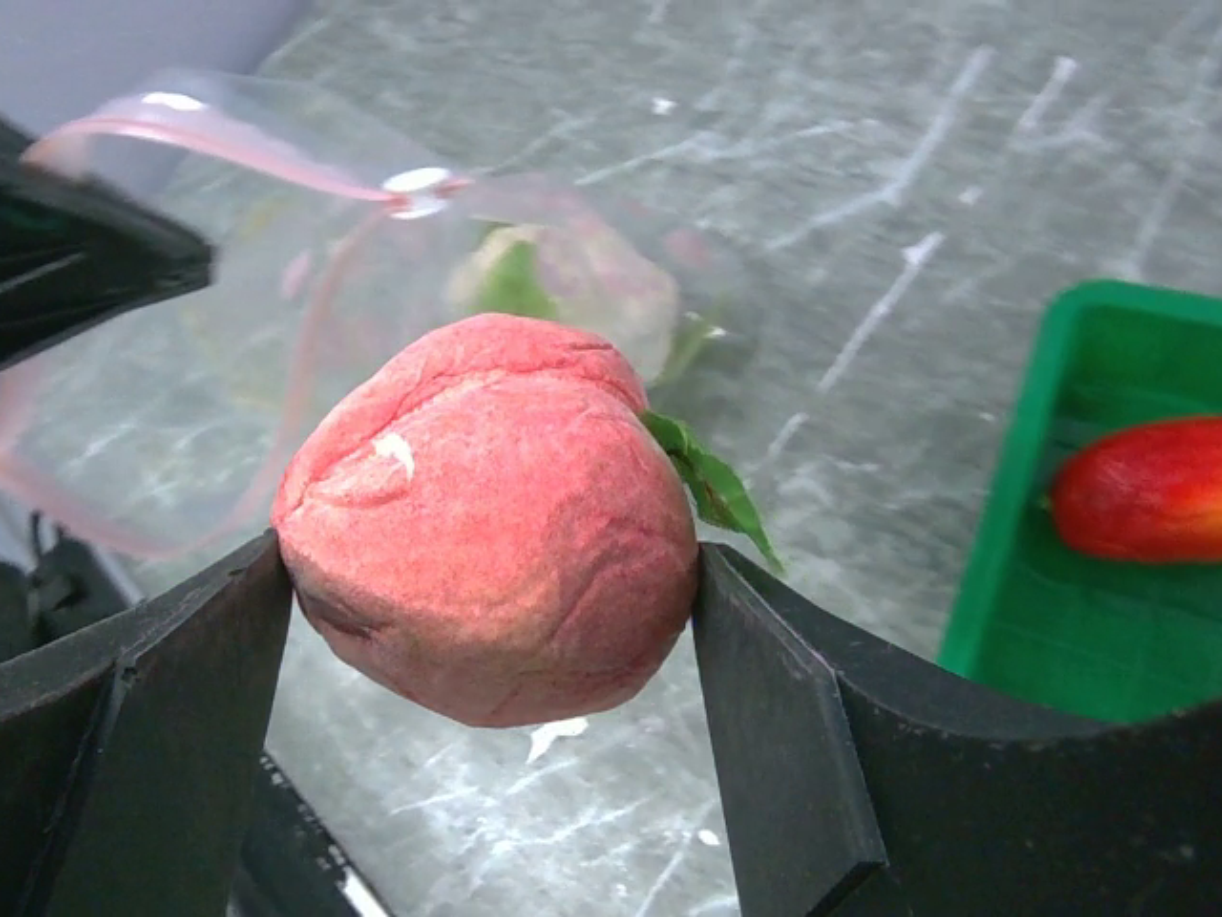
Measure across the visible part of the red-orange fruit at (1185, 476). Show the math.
Actual span: about 5.3 cm
Opposite edges: (1185, 419), (1185, 562)
Span in pixels = 562 - 419 = 143 px
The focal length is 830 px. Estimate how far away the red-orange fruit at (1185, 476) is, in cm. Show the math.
Distance = focal length * actual span / span in pixels = 830 * 5.3 / 143 = 30.8 cm
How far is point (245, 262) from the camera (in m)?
0.579
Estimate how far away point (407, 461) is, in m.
0.124
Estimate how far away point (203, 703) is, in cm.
10.5
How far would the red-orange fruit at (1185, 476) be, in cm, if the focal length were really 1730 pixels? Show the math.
Distance = focal length * actual span / span in pixels = 1730 * 5.3 / 143 = 64.1 cm
